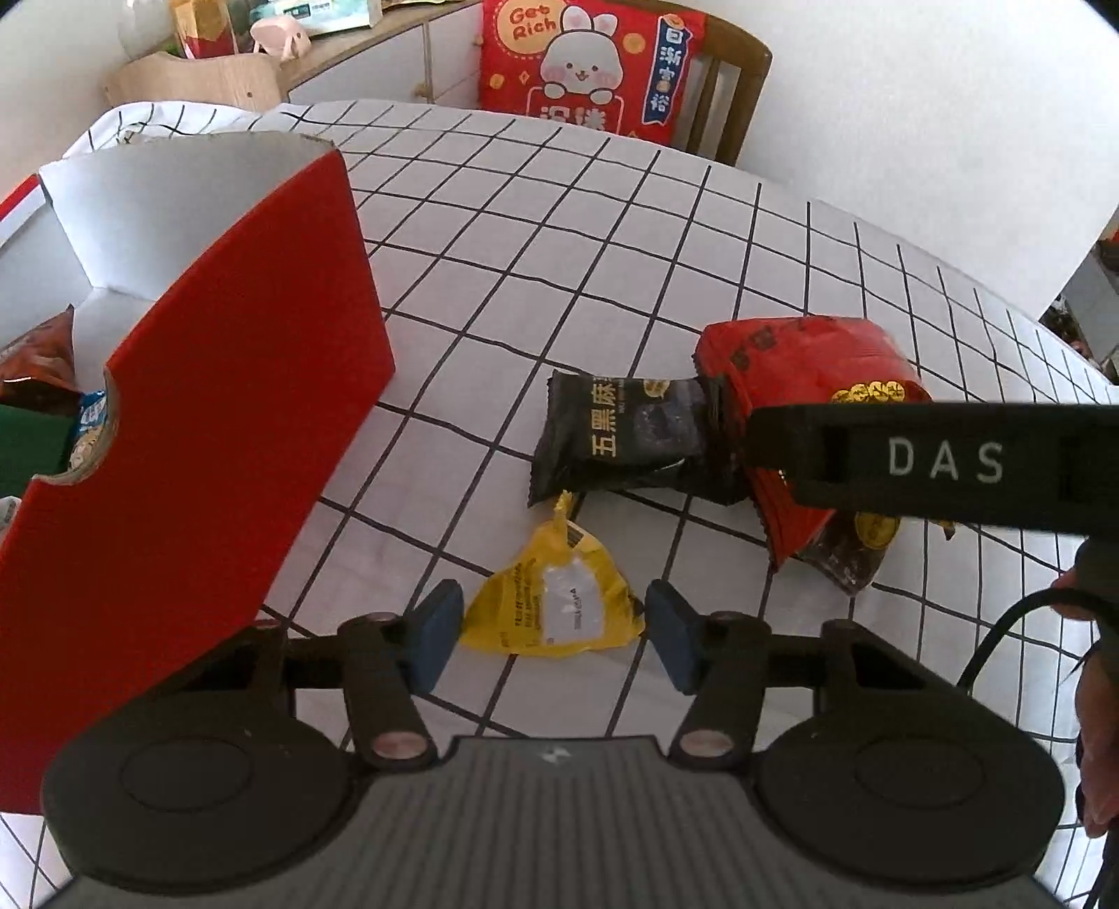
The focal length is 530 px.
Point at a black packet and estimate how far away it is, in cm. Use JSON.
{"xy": [612, 433], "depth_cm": 17.4}
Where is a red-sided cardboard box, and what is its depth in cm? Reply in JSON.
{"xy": [243, 383], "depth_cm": 12.6}
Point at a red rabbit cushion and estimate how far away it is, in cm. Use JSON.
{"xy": [596, 64], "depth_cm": 63.4}
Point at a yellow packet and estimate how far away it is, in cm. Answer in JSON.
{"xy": [561, 600], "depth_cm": 13.7}
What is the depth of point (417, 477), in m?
0.191
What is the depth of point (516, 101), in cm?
70.0
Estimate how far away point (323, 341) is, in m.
0.157
